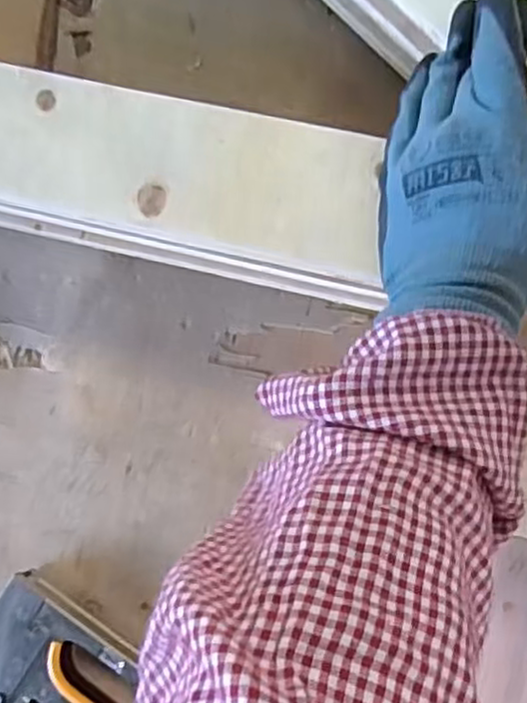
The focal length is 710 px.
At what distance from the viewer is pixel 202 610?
189 millimetres

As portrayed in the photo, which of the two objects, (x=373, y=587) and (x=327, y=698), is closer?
(x=327, y=698)

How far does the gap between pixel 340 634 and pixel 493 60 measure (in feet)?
0.81

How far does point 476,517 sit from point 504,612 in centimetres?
12.9

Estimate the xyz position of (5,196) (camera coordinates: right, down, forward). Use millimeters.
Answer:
(-136, -81, 415)

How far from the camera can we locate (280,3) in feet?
1.59

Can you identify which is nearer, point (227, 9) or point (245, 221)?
point (245, 221)

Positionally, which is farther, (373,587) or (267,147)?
(267,147)

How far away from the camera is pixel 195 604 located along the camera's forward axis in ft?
0.63

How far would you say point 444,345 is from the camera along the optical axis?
0.819 ft

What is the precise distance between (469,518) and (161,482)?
0.26 m

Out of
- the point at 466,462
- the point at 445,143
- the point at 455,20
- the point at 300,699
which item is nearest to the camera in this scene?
the point at 300,699

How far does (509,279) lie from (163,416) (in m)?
0.24

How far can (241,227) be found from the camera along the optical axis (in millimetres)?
377

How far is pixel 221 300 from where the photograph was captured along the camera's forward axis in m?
0.46

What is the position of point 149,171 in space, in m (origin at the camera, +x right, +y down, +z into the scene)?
(-0.057, -0.092, 0.391)

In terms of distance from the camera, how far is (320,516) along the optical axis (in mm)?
216

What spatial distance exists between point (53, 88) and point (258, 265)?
148mm

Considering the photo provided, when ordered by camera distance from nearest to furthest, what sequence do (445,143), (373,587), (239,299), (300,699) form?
1. (300,699)
2. (373,587)
3. (445,143)
4. (239,299)

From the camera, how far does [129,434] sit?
18.27 inches

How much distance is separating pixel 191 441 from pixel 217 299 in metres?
0.09

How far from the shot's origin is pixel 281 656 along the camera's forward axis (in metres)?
0.18

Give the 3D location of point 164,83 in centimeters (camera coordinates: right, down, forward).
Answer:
(-6.1, -17.2, 49.3)
